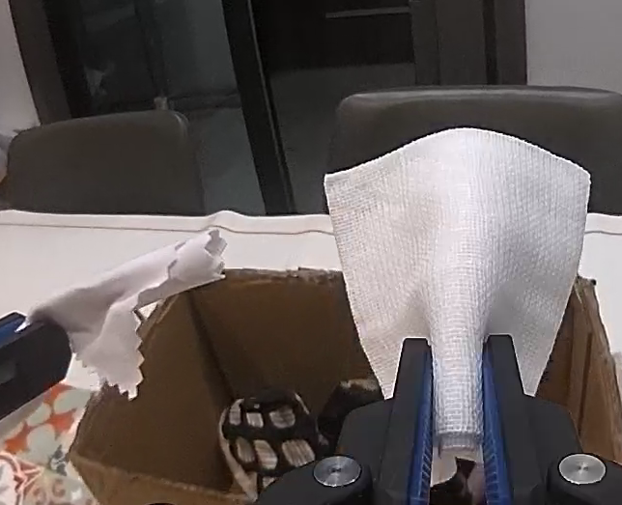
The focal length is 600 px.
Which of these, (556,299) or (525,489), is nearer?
(525,489)

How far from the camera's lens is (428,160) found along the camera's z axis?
0.143 meters

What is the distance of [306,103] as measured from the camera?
3150 mm

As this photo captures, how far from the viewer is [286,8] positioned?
3.407 metres

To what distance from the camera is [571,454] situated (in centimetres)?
8.2

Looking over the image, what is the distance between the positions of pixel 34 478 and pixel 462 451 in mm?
444

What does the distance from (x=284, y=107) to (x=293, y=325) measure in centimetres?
294.0

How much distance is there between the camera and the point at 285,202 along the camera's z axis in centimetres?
186.1

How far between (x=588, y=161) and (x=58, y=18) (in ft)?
5.857

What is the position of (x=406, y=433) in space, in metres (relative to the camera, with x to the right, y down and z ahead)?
(0.014, 0.028, 0.090)

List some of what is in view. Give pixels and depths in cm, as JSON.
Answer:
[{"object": "folded white waffle towel", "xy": [461, 248], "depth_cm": 12.3}, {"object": "box", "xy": [136, 421], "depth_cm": 29.9}]

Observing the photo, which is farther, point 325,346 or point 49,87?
point 49,87

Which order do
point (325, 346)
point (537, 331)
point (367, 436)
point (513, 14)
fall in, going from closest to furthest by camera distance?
point (367, 436) < point (537, 331) < point (325, 346) < point (513, 14)

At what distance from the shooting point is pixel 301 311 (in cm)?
34.5

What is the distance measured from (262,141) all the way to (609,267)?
1.351 metres

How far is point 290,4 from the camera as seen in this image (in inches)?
133.17

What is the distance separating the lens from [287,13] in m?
3.418

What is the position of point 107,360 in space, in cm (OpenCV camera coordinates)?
(-5.7, 3.0, 15.6)
